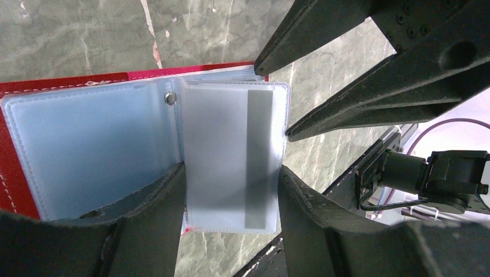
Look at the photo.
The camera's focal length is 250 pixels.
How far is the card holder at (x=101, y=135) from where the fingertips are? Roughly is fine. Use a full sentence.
Measured at the fingertips, my distance to the card holder at (x=101, y=135) is 72 mm.
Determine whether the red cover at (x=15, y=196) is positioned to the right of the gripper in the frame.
no
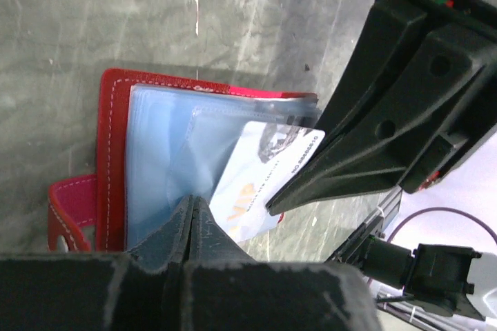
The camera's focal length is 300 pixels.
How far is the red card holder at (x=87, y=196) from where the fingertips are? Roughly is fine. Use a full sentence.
Measured at the fingertips, my distance to the red card holder is 52 mm.
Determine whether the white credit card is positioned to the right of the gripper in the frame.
yes
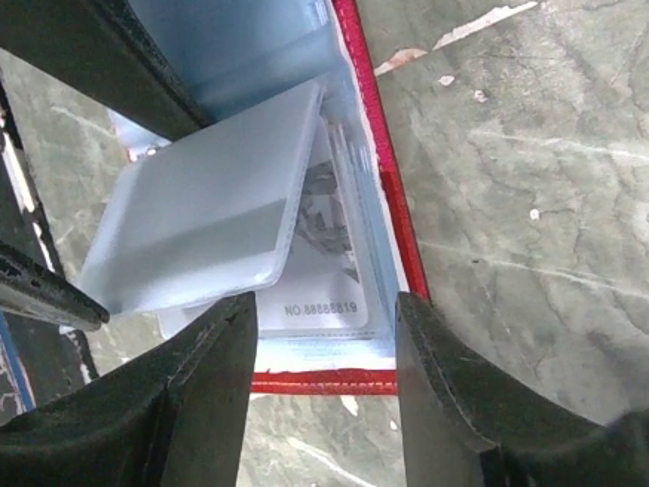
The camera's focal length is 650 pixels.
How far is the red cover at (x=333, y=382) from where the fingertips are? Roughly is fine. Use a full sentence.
Measured at the fingertips, my distance to the red cover is 49 mm.
